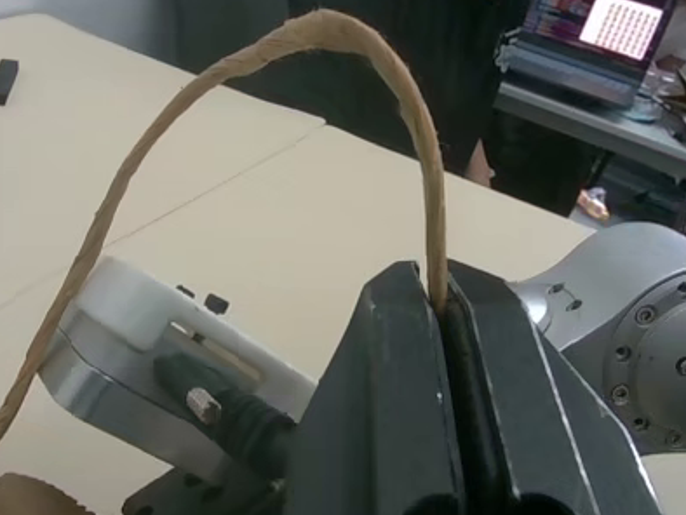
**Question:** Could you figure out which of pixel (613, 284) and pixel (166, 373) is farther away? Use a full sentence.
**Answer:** Looking at pixel (613, 284) and pixel (166, 373), the one further back is pixel (613, 284).

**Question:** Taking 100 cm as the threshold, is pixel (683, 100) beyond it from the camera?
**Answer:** Yes.

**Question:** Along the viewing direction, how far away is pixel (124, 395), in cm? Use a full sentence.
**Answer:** Looking through the camera, pixel (124, 395) is about 14.2 cm away.

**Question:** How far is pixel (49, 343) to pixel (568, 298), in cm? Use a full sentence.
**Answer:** The 3D distance between pixel (49, 343) and pixel (568, 298) comes to 14.8 cm.

